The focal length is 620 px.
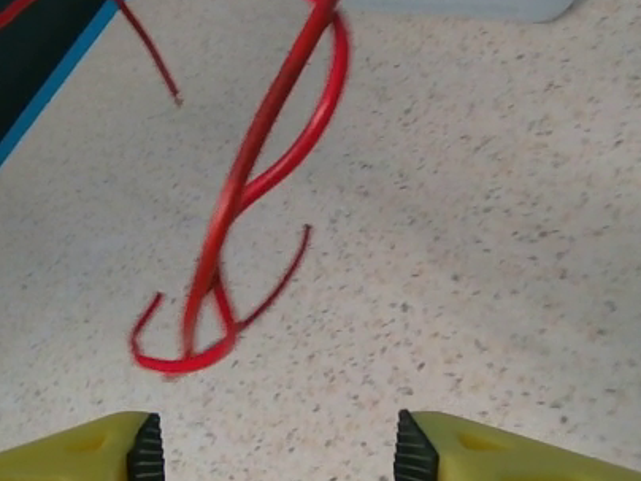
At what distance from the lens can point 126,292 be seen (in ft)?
1.330

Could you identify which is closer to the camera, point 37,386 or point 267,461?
point 267,461

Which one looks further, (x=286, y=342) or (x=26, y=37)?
(x=26, y=37)

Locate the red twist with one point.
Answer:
(283, 124)

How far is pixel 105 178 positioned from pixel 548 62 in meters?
0.344

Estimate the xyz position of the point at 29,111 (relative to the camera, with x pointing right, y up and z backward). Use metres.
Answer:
(-0.340, 0.150, -0.691)

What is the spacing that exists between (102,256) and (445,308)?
27.0 centimetres

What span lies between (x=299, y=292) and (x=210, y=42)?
27.9 centimetres

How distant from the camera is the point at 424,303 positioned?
0.928 ft

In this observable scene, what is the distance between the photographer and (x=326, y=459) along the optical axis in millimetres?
272

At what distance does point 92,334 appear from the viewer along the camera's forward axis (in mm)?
404

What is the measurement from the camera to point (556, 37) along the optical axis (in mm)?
315

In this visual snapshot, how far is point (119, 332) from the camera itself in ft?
1.280

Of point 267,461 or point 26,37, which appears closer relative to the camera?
point 267,461

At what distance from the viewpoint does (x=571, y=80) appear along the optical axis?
0.977 ft

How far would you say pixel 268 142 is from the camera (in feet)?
1.309

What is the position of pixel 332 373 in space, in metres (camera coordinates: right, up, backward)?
(0.005, -0.061, -0.291)

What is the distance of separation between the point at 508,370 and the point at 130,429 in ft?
0.638
